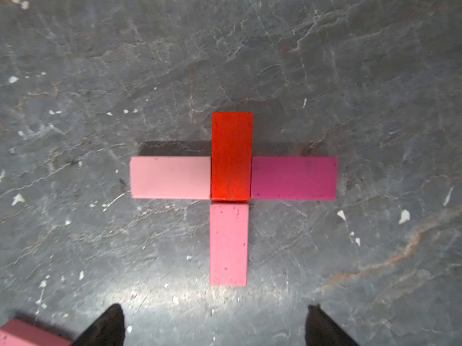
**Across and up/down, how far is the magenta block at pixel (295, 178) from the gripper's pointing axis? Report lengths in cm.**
Right by 5 centimeters, up by 3 centimeters.

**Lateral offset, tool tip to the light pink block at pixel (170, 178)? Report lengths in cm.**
Left by 4 centimeters.

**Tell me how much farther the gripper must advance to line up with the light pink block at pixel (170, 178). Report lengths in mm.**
Around 84 millimeters.

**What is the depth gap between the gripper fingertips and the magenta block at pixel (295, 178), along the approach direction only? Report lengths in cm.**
Around 8 centimeters.

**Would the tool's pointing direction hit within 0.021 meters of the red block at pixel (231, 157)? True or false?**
False.

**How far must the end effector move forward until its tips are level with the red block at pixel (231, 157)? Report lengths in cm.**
Around 9 centimeters.

